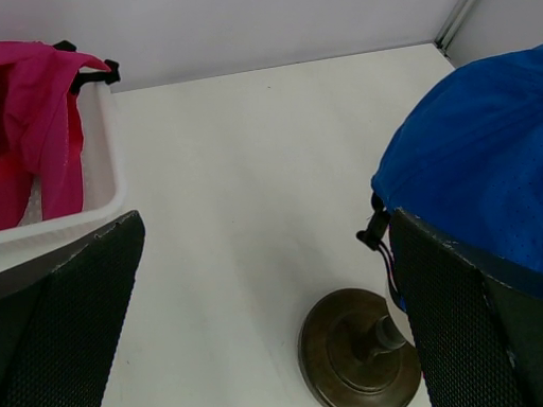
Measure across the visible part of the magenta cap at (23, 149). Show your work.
True size ≈ 22.5 cm
Opposite edges: (23, 41), (23, 218)
Size in pixels = 218 - 41 = 177 px
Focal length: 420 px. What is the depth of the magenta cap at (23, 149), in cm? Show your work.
Depth = focal length · true size / size in pixels = 420 · 22.5 / 177 = 53.4 cm
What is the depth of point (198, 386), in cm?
46.9
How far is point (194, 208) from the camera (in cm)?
59.9
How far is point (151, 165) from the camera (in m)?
0.626
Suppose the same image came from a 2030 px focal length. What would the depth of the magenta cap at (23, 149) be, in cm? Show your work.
Depth = focal length · true size / size in pixels = 2030 · 22.5 / 177 = 258.1 cm
